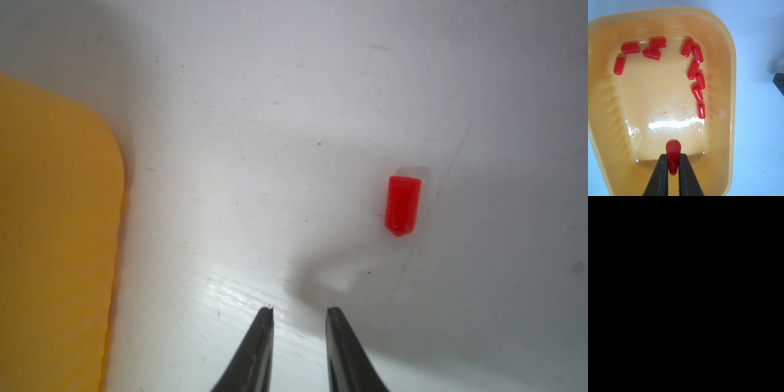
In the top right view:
Which horizontal and vertical shift centers the end effector on the yellow-orange storage box at x=592, y=101?
[a] right 9.3 centimetres and up 1.8 centimetres
[b] left 9.3 centimetres and up 1.8 centimetres
[b] left 9.3 centimetres and up 1.8 centimetres
From where this photo was taken, how far away is the yellow-orange storage box at x=592, y=101?
[a] 24.1 centimetres
[b] 13.5 centimetres
[b] 13.5 centimetres
